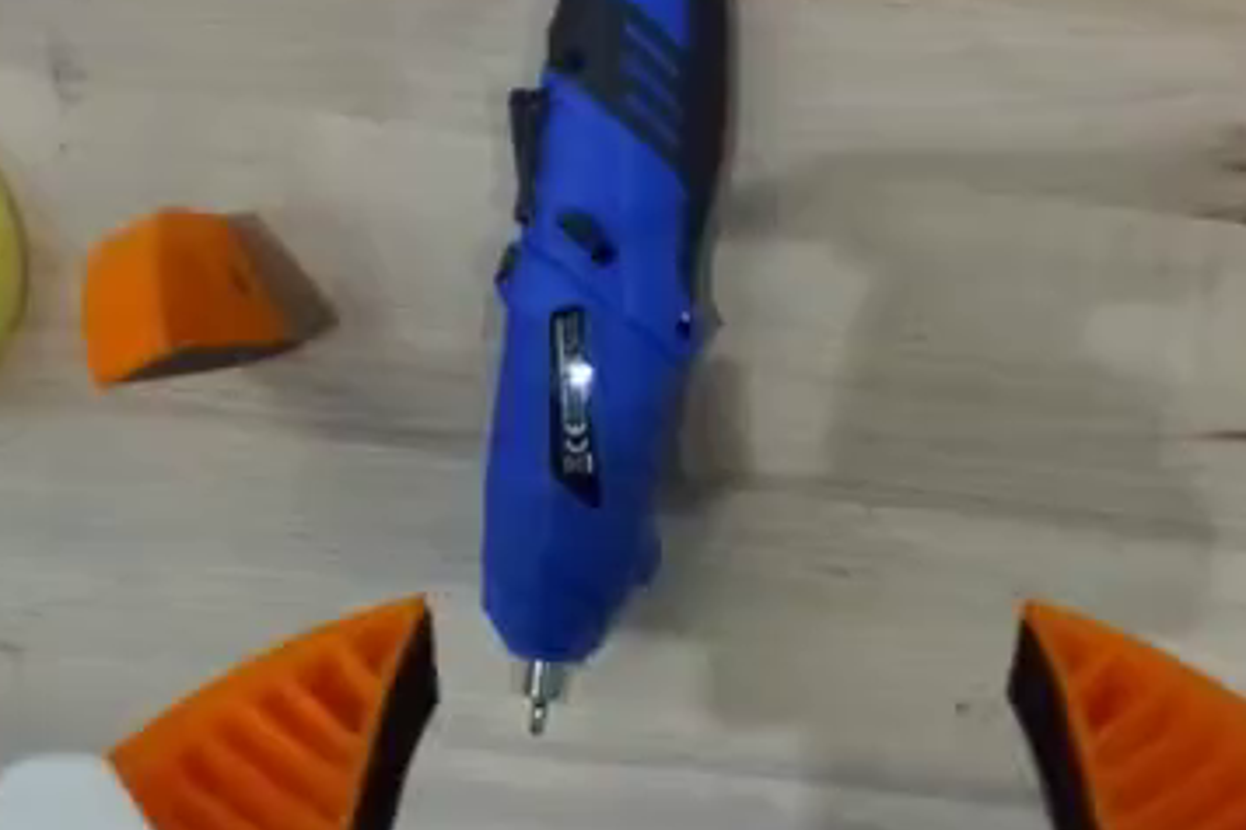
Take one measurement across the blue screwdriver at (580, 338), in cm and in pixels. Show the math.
Physical size ≈ 5.2 cm
Edges: (505, 333), (700, 346)
Apparent size = √((700 - 505)² + (346 - 333)²) = 195 px
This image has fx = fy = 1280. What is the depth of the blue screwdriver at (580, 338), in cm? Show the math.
Depth = focal length × physical size / apparent size = 1280 × 5.2 / 195 = 34.1 cm
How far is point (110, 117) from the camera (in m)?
0.357
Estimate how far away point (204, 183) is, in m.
0.360
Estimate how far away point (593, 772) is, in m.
0.394
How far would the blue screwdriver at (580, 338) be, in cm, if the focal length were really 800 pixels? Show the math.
Depth = focal length × physical size / apparent size = 800 × 5.2 / 195 = 21.3 cm
